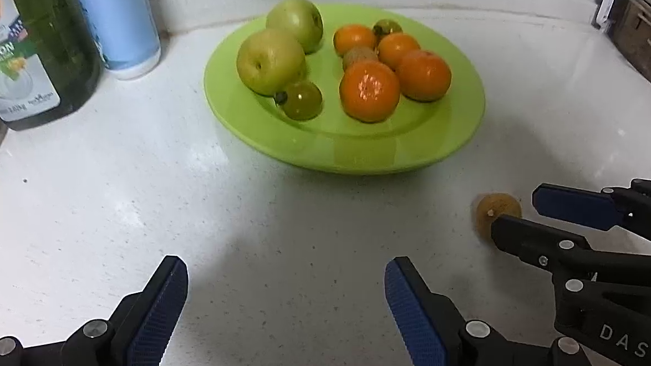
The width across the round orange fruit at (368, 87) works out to 4.0 centimeters.
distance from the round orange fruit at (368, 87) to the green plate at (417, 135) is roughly 4.5 centimeters
